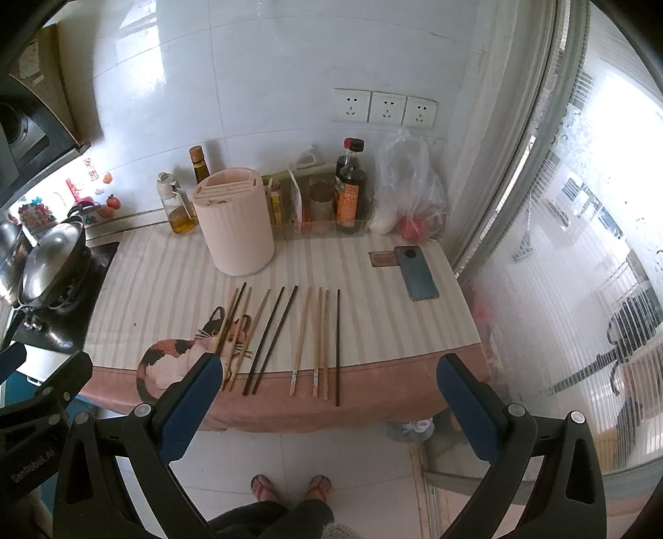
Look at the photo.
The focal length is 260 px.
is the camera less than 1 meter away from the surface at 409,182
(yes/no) Yes.
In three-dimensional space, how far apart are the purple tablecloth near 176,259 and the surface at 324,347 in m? Not in the image.
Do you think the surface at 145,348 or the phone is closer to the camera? The surface at 145,348.
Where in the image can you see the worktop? 373,324
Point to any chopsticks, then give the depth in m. 276,340, 0.494 meters
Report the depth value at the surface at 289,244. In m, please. Around 0.636 meters.
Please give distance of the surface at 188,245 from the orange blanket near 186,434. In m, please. Not in this picture.
